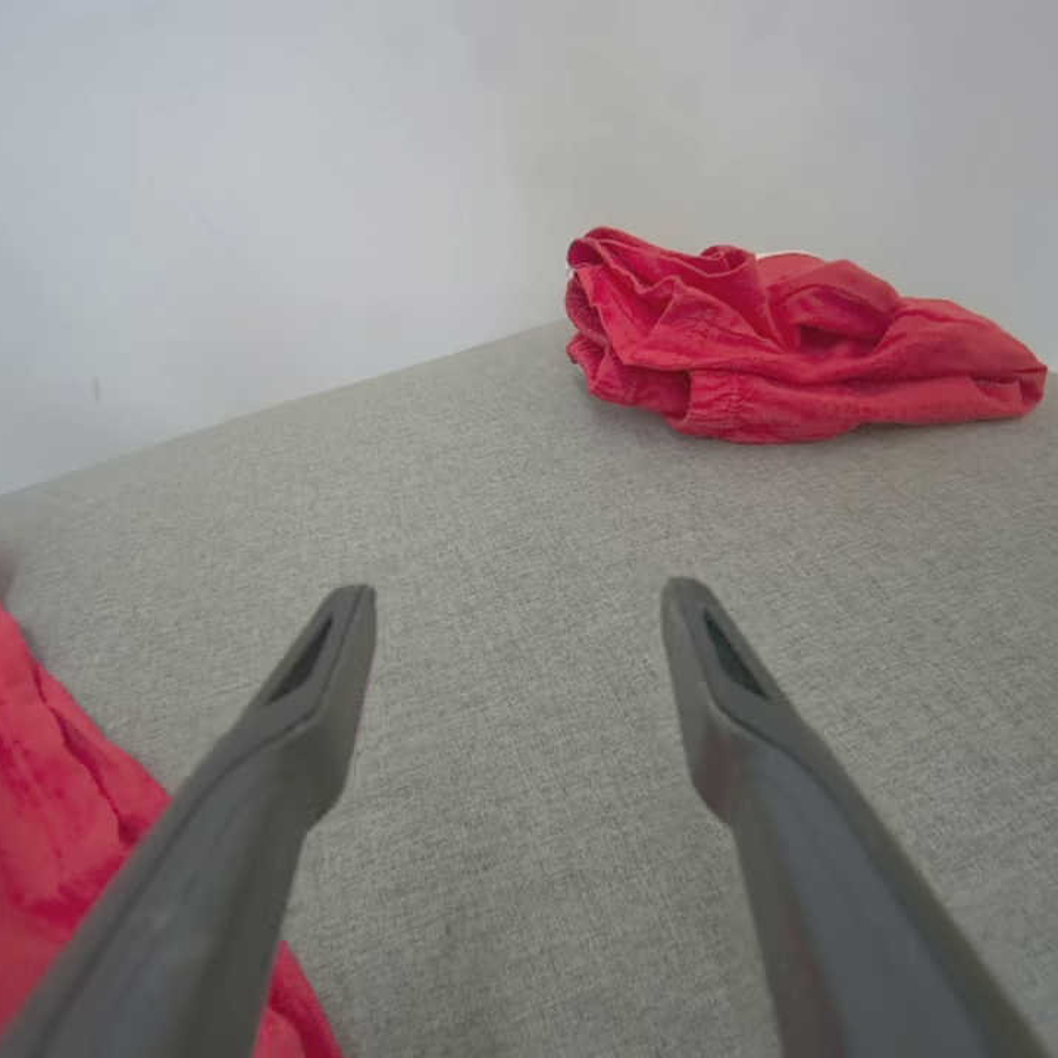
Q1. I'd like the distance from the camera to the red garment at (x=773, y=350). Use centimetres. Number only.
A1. 26.2

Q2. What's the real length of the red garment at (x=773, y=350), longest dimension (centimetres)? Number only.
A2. 18.9

